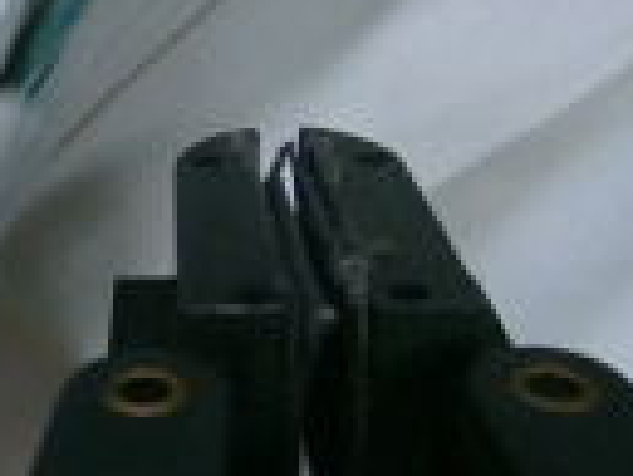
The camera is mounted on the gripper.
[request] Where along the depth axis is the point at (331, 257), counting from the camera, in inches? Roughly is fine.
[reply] The point at (331, 257) sits about 4 inches away.
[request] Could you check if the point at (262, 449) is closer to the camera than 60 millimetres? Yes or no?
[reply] no
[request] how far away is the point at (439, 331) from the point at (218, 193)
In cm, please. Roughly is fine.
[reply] Looks like 3 centimetres.
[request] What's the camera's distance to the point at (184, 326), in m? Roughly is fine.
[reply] Close to 0.08 metres.
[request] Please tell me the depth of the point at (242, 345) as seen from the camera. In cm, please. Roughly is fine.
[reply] Somewhere near 8 centimetres.
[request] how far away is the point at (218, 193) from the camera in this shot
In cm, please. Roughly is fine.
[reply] Close to 10 centimetres.
